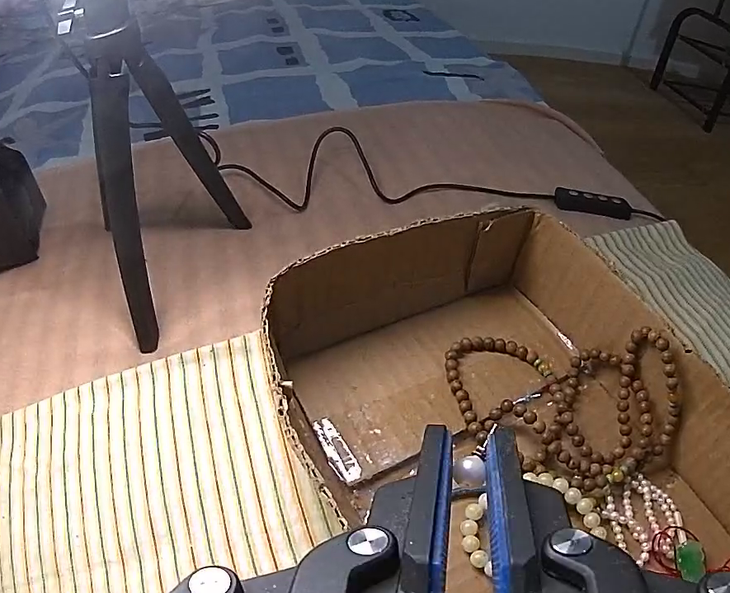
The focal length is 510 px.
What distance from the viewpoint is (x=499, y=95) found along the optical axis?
584mm

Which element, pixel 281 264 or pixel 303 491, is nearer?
pixel 303 491

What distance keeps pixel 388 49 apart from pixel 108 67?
0.55 meters

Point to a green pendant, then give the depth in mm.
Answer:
(689, 555), 183 mm

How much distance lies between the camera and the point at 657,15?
160.6cm

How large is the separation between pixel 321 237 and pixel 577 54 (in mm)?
1831

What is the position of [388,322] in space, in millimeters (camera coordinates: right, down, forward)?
(13, 15, 289)

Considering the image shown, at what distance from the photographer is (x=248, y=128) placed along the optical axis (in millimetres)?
463

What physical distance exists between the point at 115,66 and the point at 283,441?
0.21 meters

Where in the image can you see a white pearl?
(468, 470)

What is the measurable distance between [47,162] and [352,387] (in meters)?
0.42

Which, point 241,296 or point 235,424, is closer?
point 235,424

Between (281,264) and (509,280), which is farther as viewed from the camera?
(281,264)

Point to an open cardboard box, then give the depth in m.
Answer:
(396, 271), 0.270 m

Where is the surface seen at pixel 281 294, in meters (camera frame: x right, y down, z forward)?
(-0.039, -0.001, 0.238)

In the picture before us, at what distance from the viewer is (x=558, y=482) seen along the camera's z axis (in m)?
0.21

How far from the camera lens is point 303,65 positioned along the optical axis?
24.38 inches

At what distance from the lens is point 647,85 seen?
1625 mm

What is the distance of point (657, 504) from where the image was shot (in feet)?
0.69

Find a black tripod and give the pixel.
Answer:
(125, 190)

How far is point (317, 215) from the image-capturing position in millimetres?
376
